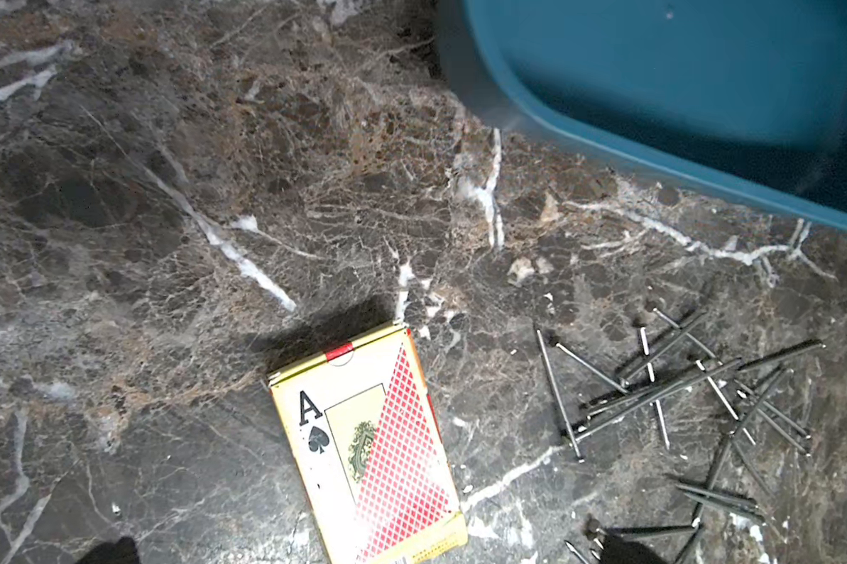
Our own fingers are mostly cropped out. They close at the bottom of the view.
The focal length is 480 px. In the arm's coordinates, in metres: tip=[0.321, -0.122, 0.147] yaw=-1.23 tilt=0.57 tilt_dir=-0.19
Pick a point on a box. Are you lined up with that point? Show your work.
Box: at (351, 398)
Going straight down, the gripper lands at: (288, 425)
Gap right in the image ≈ 0.028 m
Gap up in the image ≈ 0.009 m
Image right, in the arm's axes = (cos(yaw), sin(yaw)) = (cos(-1.23), sin(-1.23)) = (0.334, -0.942)
Image up, in the arm's axes = (-sin(yaw), cos(yaw)) = (0.942, 0.334)
Move = gap right · image right + gap up · image up = 0.028 · (0.334, -0.942) + 0.009 · (0.942, 0.334) = (0.018, -0.023) m
New position = tip + move = (0.321, -0.122) + (0.018, -0.023) = (0.339, -0.145) m
Distance to move = √(0.018² + (-0.023)²) = 0.029 m
Lined up (within 0.02 m)? 0.029 ≥ 0.02, so no
